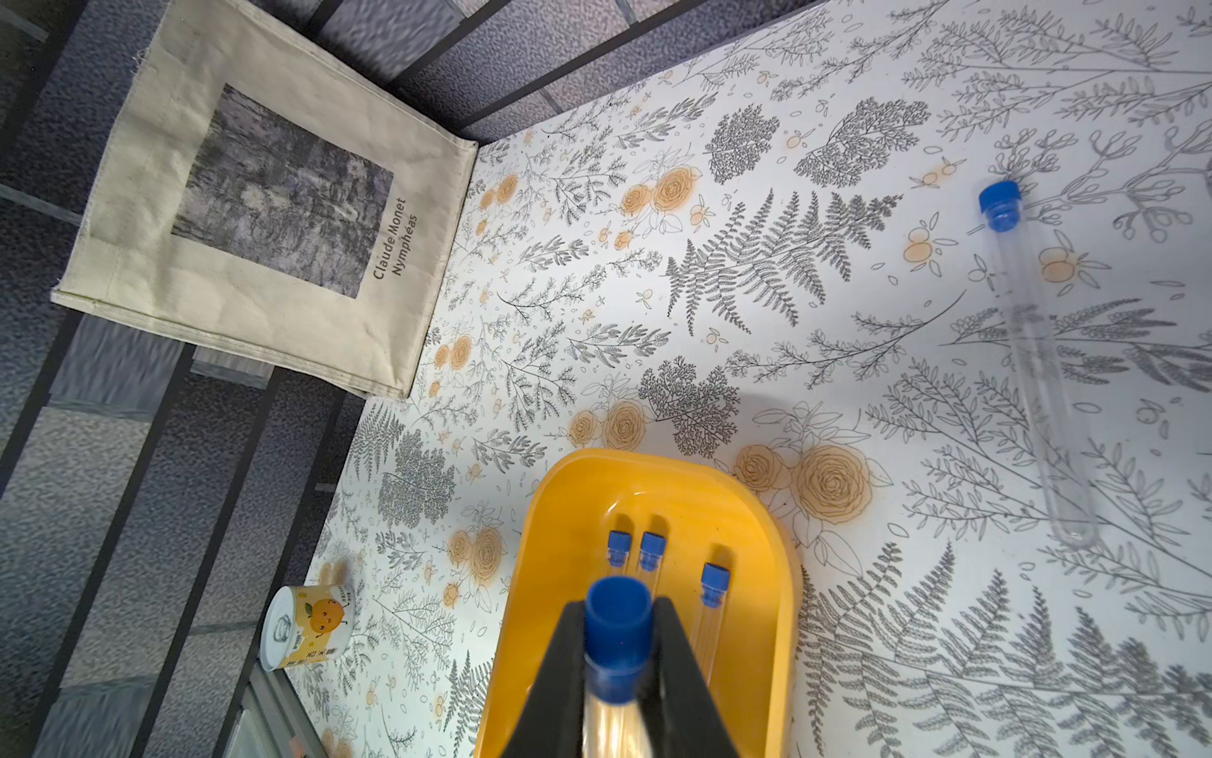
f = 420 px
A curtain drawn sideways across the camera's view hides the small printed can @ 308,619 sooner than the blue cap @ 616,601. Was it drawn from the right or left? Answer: Left
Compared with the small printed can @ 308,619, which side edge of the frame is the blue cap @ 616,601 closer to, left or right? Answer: Right
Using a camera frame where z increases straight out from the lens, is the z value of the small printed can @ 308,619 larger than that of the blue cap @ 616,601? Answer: Yes
